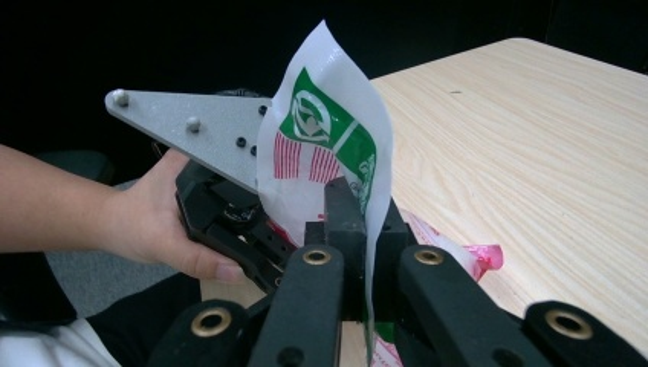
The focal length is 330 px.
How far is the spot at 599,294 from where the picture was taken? 23 centimeters
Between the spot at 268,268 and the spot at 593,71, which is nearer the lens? The spot at 268,268
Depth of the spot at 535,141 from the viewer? 37 centimeters
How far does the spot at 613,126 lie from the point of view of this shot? 37 centimeters
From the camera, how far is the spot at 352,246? 8 centimeters
